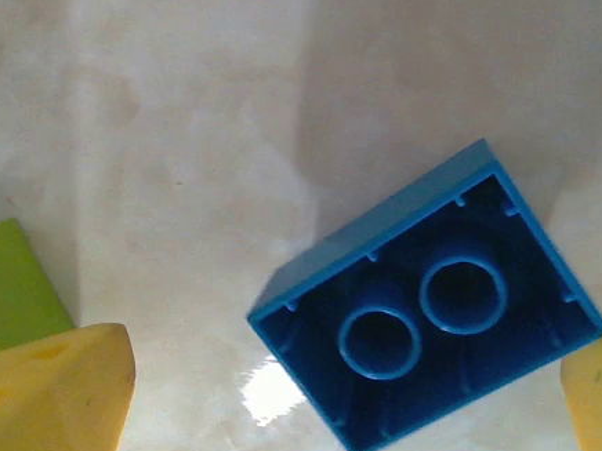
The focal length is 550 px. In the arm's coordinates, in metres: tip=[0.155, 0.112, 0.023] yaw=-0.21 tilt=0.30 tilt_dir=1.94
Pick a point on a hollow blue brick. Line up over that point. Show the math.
Hollow blue brick: at (442, 295)
Spot straight below the gripper: (349, 351)
Error right in the picture ≈ 0.016 m
Error up in the picture ≈ 0.012 m
Picture right, in the arm's axes = (cos(yaw), sin(yaw)) = (cos(-0.21), sin(-0.21)) = (0.978, -0.208)
Picture up, in the arm's axes = (-sin(yaw), cos(yaw)) = (0.208, 0.978)
Move = error right × picture right + error up × picture up = 0.016 × (0.978, -0.208) + 0.012 × (0.208, 0.978) = (0.018, 0.008) m
Target = tip + move = (0.155, 0.112) + (0.018, 0.008) = (0.173, 0.120) m
Length of the move = √(0.018² + 0.008²) = 0.01970 m
Lined up before moving (within 0.02 m)? 0.01970 < 0.02, so yes
